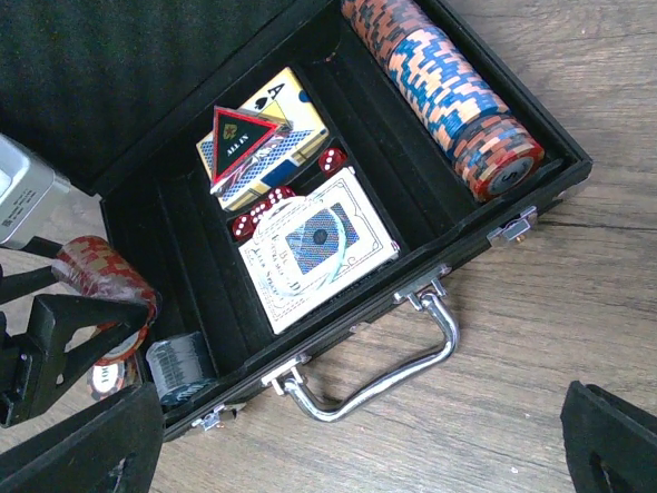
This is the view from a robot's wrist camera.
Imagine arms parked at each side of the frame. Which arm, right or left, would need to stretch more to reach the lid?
Right.

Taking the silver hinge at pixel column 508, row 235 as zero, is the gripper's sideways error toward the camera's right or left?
Left.

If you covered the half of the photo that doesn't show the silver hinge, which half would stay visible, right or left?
Right.

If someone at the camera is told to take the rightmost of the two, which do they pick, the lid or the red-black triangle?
The red-black triangle.

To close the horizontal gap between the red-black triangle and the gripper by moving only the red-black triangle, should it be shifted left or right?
Right.

